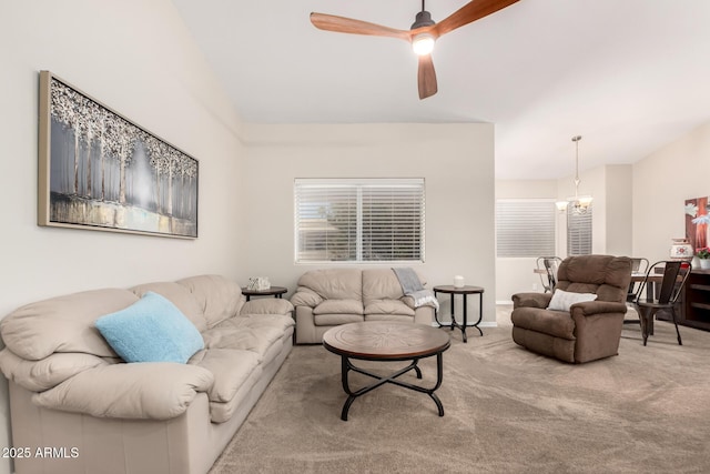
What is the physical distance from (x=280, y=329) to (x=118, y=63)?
2240 mm

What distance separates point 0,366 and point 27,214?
0.70 meters

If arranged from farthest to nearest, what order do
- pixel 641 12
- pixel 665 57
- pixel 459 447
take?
pixel 665 57 > pixel 641 12 > pixel 459 447

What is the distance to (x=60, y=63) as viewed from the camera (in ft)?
6.12

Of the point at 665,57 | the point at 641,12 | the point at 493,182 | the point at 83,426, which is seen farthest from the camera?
the point at 493,182

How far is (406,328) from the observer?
2.83m

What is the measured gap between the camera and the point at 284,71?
3795 mm

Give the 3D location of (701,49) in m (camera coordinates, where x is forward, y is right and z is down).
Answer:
(3.42, 3.46, -1.87)

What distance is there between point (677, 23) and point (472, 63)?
174 centimetres

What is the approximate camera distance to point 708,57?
3.55m

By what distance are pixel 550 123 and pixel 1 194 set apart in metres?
5.70

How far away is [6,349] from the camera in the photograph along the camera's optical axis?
1517 mm

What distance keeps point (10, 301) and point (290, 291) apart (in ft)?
11.1

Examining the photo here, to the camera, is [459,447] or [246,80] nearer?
[459,447]

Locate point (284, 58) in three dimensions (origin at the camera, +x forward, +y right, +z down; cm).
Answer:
(358, -74, -186)

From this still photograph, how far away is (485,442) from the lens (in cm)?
197

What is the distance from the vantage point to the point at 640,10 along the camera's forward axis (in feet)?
9.51

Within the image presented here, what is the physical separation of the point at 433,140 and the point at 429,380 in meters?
3.32

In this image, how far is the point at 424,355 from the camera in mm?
2211

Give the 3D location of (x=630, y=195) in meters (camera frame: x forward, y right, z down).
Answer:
(6.54, 5.25, -0.78)

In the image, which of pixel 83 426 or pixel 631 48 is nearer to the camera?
pixel 83 426

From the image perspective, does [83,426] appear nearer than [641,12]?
Yes

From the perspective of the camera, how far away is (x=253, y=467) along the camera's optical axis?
69.1 inches
